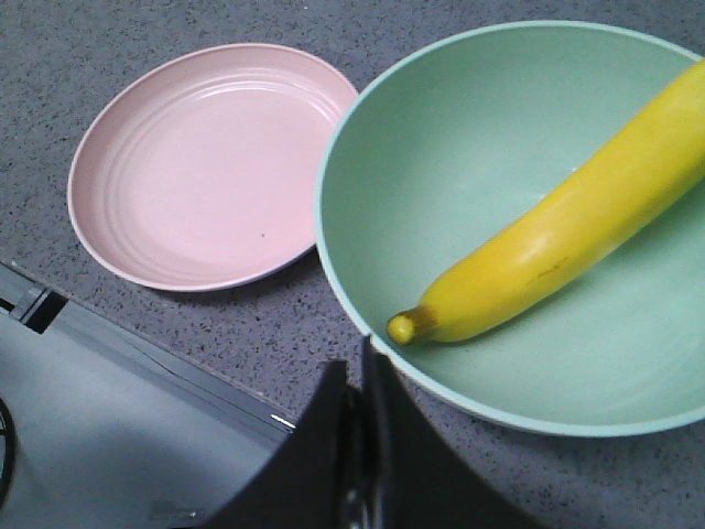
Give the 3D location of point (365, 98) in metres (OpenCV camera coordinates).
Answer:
(0.008, -0.073, 0.259)

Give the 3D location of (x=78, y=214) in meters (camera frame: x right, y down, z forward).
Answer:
(-0.168, -0.023, 0.340)

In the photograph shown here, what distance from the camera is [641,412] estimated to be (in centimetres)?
19.9

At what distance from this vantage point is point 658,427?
0.561ft

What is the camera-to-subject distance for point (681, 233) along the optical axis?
27.2 centimetres

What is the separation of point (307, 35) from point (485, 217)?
22.4 cm

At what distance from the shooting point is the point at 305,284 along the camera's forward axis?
323 mm

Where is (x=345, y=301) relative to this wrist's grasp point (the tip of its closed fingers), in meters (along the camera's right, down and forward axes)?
(-0.004, -0.013, 0.090)

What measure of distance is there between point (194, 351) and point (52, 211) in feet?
0.518

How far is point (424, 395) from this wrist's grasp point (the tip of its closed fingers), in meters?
0.175

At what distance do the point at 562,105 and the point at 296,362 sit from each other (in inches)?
7.87

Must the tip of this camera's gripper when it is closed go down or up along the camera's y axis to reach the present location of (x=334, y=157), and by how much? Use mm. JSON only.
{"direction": "up", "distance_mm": 75}

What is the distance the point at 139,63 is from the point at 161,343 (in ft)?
0.814

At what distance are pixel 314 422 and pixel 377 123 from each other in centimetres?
20.6

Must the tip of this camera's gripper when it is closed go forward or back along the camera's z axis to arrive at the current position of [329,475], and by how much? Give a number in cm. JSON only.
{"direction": "back", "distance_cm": 4.5}

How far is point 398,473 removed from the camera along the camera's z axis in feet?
0.237

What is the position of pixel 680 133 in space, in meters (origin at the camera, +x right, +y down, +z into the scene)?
(0.136, -0.049, 0.225)

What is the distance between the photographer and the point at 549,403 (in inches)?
9.35

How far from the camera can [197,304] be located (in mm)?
327

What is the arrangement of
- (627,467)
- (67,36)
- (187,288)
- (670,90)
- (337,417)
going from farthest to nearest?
1. (67,36)
2. (187,288)
3. (627,467)
4. (670,90)
5. (337,417)

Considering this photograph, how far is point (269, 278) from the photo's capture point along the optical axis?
32.9 centimetres

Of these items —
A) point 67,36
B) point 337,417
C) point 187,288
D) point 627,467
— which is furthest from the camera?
point 67,36

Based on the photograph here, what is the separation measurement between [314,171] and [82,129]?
0.628ft

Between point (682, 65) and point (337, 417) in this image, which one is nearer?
point (337, 417)

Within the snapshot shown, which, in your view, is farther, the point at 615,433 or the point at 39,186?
the point at 39,186

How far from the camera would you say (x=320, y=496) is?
0.220 feet

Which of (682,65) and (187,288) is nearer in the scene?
(682,65)
